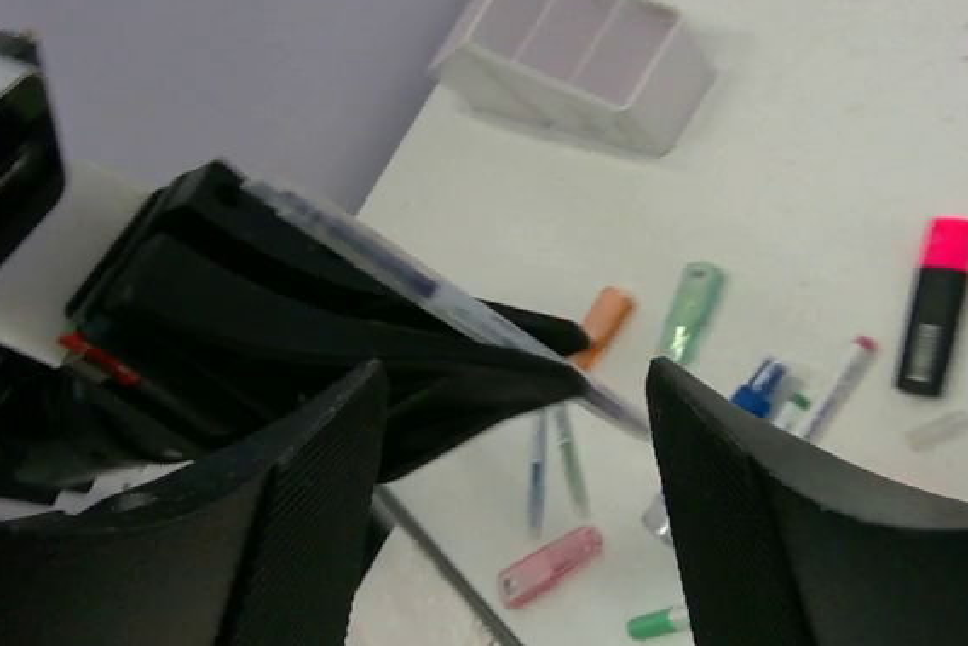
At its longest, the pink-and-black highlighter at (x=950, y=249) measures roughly 10.6cm.
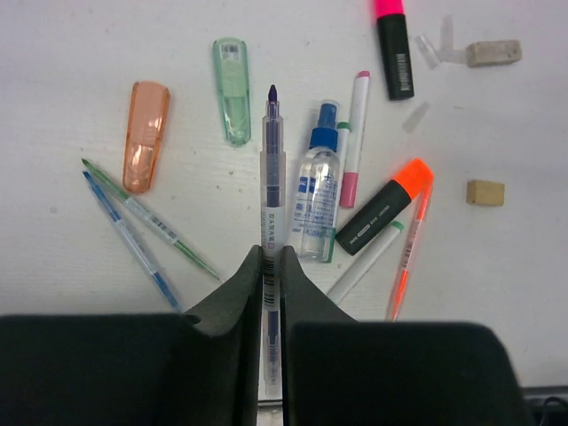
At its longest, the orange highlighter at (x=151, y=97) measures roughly 8.6cm.
